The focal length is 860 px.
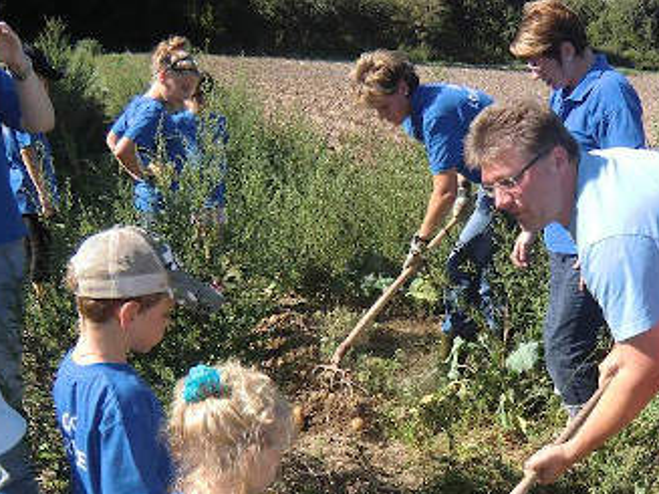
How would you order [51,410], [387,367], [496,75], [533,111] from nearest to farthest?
[533,111] < [51,410] < [387,367] < [496,75]

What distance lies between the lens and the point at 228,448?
5.64 ft

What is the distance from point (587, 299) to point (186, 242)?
4.69 ft

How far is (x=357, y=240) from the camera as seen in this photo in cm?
583

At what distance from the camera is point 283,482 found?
125 inches

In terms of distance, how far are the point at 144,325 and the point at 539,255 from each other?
7.69ft

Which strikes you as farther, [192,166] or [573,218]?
[192,166]

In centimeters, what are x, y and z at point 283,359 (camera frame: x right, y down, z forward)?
(-19, 48, 369)

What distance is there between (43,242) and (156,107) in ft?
3.60

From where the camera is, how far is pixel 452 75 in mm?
26723

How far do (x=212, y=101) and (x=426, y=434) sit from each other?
191 inches

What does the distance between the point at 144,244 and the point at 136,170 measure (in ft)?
8.57

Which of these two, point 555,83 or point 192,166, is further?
point 555,83

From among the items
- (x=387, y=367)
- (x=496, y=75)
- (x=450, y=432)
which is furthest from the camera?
(x=496, y=75)

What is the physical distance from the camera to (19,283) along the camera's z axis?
112 inches

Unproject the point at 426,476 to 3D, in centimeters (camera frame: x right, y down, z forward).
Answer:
(39, 92, 343)

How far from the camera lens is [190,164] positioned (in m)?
3.11

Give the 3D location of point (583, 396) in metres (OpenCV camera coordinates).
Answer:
(0.96, 0.56, 3.17)

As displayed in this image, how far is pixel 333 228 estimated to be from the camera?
18.7 ft

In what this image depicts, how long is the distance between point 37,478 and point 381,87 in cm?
212

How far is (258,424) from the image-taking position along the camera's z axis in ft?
5.65

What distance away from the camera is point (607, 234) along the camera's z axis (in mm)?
1938

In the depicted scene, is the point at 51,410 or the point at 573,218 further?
the point at 51,410
